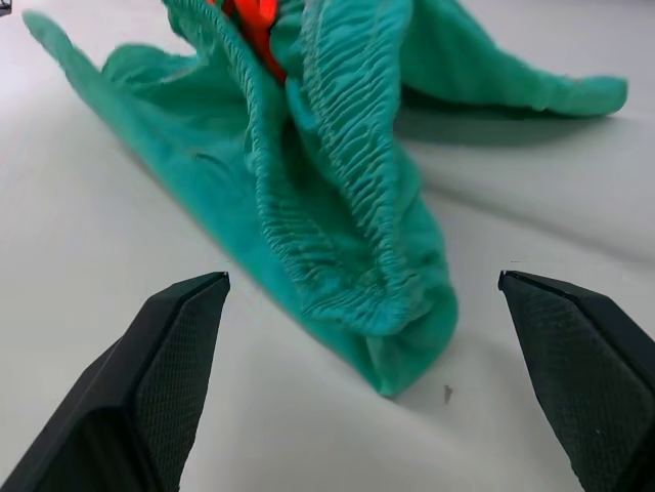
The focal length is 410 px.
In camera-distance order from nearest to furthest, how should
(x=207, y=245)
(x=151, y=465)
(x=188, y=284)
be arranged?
(x=151, y=465)
(x=188, y=284)
(x=207, y=245)

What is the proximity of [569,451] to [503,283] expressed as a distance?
4.0 cm

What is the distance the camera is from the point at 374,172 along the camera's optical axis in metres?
0.109

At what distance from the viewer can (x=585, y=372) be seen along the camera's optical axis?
0.070 m

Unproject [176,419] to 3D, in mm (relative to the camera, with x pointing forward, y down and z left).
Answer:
(70, 29, 25)

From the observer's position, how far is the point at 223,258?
0.163 meters

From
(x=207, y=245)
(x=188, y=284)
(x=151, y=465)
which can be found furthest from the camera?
(x=207, y=245)

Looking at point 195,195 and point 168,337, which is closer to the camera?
point 168,337

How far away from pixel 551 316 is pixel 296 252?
71mm

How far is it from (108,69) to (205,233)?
118mm

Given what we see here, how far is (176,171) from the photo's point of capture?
0.180 metres

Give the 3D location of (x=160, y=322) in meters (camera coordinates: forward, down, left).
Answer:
(0.070, 0.012, 0.028)

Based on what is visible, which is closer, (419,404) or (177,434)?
(177,434)

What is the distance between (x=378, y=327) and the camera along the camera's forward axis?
0.102 meters

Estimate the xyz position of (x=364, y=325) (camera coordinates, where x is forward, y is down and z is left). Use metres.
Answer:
(0.105, 0.020, -0.011)

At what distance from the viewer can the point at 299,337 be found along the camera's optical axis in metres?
0.134

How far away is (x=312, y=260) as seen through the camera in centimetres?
12.3

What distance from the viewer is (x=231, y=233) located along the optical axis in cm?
16.5

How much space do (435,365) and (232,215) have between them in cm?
9.8

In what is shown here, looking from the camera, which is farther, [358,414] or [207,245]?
[207,245]

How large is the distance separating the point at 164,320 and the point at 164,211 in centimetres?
12.9

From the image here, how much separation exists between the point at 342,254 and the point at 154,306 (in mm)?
65

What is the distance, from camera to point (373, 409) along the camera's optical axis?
0.116 m
